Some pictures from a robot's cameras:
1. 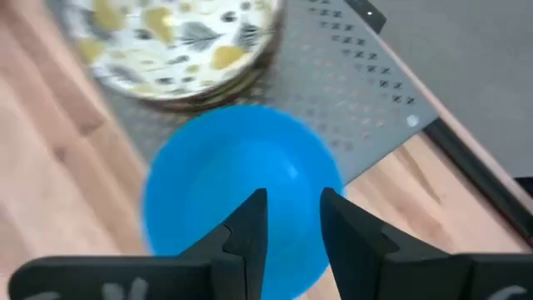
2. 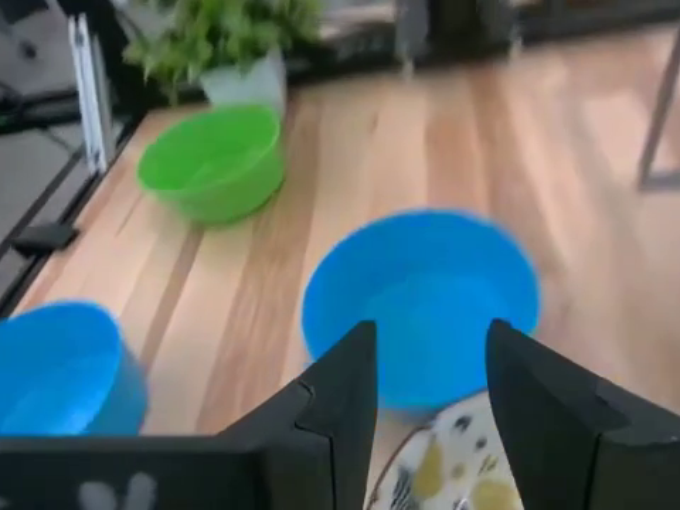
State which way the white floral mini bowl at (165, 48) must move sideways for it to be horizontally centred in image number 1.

right

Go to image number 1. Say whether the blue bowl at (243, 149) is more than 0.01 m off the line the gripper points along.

Yes.

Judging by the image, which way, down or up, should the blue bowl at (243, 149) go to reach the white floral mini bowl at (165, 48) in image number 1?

up

